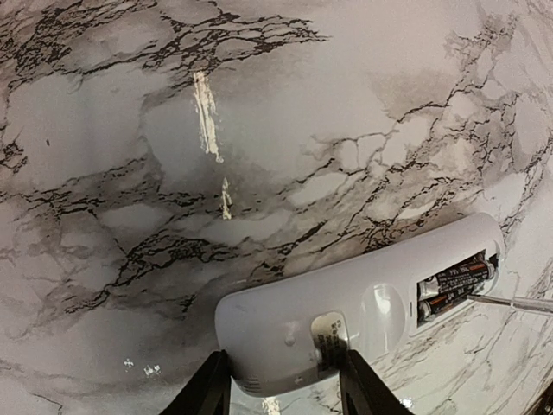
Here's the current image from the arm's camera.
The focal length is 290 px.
Prompt: Estimate the camera's range to point (100,212).
[a] 0.086 metres [b] 0.163 metres
Response: [a]

Prompt: Compute the depth of point (243,130) in camera coordinates.
[a] 0.138 metres [b] 0.048 metres [c] 0.068 metres [d] 0.097 metres
Response: [d]

Prompt: Distance of point (100,212) relative to point (102,22)?
[a] 0.148 metres [b] 0.070 metres
Response: [b]

Prompt: Where along the depth axis is point (269,114), counting from the camera?
[a] 0.208 metres [b] 0.099 metres
Response: [b]

Prompt: Quick one: depth of point (102,22)?
[a] 0.049 metres [b] 0.031 metres [c] 0.077 metres [d] 0.122 metres
Response: [c]

